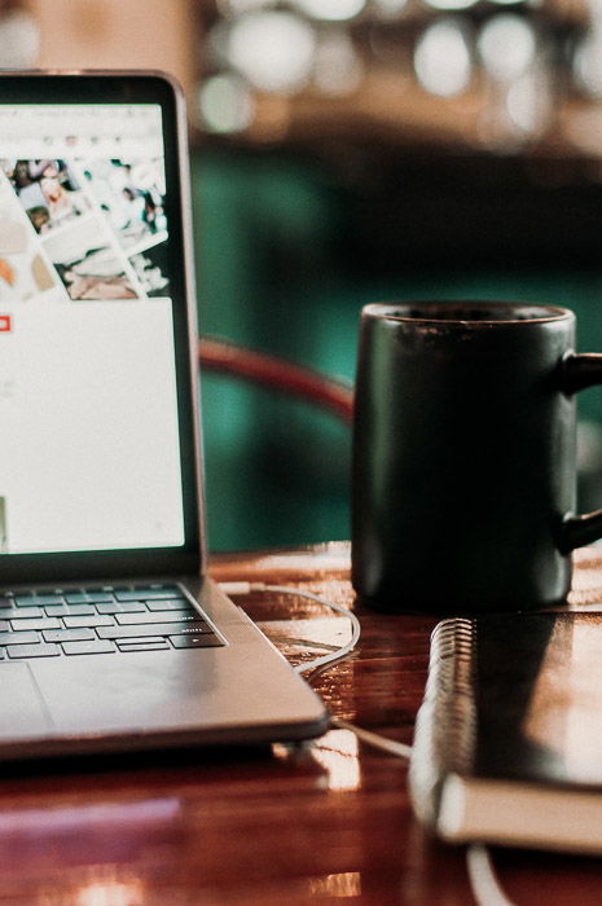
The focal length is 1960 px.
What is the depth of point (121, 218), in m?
0.785
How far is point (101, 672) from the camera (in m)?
0.651
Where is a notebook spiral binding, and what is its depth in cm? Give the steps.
Pixel: (444, 716)
Opposite edges: (426, 822), (460, 618)
Size in the image = sqrt((460 - 426)**2 + (822 - 618)**2) = 207 px
True size ~ 6.2 cm
Distance = focal length * true size / size in the image = 1960 * 6.2 / 207 = 58.7 cm
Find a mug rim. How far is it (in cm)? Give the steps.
Pixel: (468, 304)
Opposite edges: (361, 309), (574, 315)
Size in the image = sqrt((574 - 361)**2 + (315 - 309)**2) = 213 px
True size ~ 8.7 cm
Distance = focal length * true size / size in the image = 1960 * 8.7 / 213 = 80.1 cm
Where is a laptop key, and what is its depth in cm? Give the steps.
Pixel: (153, 629)
Opposite edges: (97, 633), (207, 627)
Size in the image = sqrt((207 - 97)**2 + (633 - 627)**2) = 110 px
True size ~ 3.9 cm
Distance = focal length * true size / size in the image = 1960 * 3.9 / 110 = 69.5 cm
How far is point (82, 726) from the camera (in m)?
0.607
